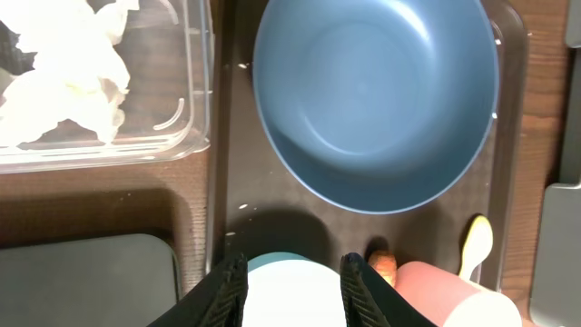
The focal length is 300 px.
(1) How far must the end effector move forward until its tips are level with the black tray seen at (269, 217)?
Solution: 137 mm
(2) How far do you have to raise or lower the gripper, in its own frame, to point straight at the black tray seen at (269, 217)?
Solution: 81 mm down
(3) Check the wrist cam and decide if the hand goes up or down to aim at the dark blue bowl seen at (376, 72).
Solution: Up
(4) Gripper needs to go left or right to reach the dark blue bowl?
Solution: Right
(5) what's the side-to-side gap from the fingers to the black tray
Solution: 20 mm left
